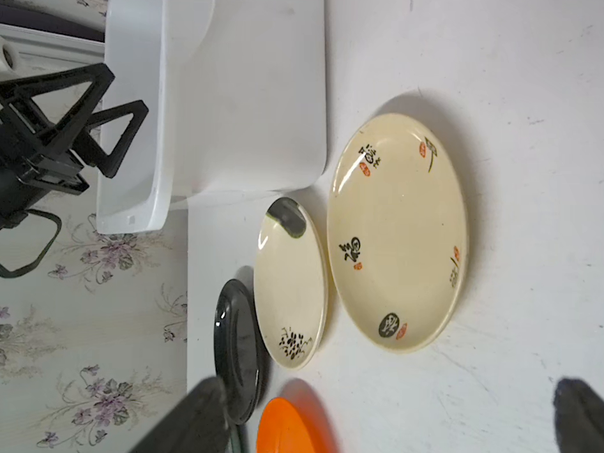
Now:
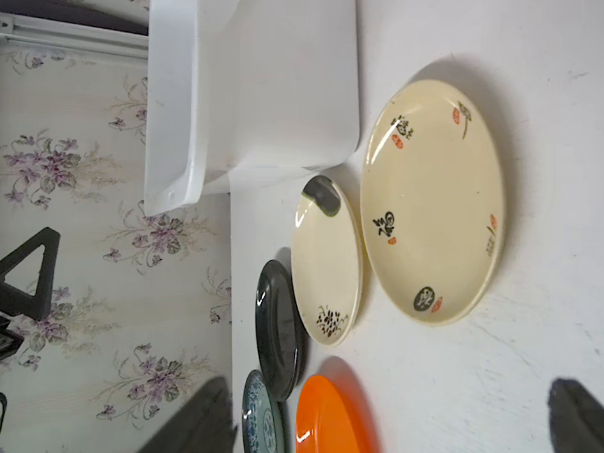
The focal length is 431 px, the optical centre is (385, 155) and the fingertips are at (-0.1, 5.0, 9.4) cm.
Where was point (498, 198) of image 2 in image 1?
[462, 231]
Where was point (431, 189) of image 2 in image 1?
[398, 218]
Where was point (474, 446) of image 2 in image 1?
out of view
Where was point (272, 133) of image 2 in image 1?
[240, 160]
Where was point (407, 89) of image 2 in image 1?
[375, 120]
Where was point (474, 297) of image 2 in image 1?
[439, 325]
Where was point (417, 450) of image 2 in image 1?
out of view
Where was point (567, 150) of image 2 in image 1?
[525, 190]
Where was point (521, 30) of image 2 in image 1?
[484, 74]
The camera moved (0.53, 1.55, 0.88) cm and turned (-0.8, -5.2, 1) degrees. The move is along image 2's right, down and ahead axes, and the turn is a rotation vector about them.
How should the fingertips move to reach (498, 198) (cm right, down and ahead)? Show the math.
Match in image 1: (462, 231)
Lens distortion: small, but non-square pixels can throw off triangulation
Depth by eye ≈ 24.2 cm
Right of the camera = (x − centre x) × depth / focal length = (498 − 385) × 24.2 / 431 = 6.3 cm
Down from the camera = (y − centre y) × depth / focal length = (198 − 155) × 24.2 / 431 = 2.4 cm
Offset = (right, down, depth) − fingertips = (6.3, 2.4, 24.2) − (-0.1, 5.0, 9.4) = (6.4, -2.6, 14.8) cm
Would the fingertips close on that exact spot? no
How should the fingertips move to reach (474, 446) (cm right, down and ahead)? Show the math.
Match in image 1: out of view, so can't triangulate
Depth by eye ≈ 26.2 cm
Right of the camera ≈ 5.4 cm
Down from the camera ≈ 16.7 cm
Offset = (right, down, depth) − fingertips = (5.4, 16.7, 26.2) − (-0.1, 5.0, 9.4) = (5.5, 11.7, 16.8) cm
Would the fingertips close on that exact spot? no
